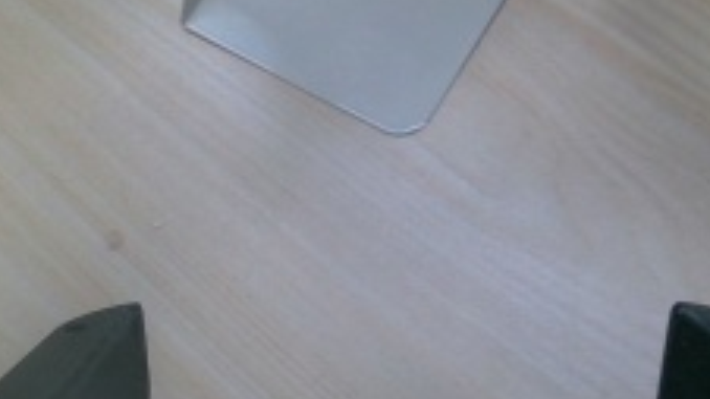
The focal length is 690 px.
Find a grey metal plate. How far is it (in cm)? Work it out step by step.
Pixel: (353, 7)
Edge pixels: (193, 29), (485, 29)
Span in the image = 485 - 193 = 292 px
True span ≈ 9.1 cm
Depth = focal length × true span / span in the image = 690 × 9.1 / 292 = 21.5 cm
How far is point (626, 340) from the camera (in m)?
0.18
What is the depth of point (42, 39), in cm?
22.6
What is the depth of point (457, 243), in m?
0.19
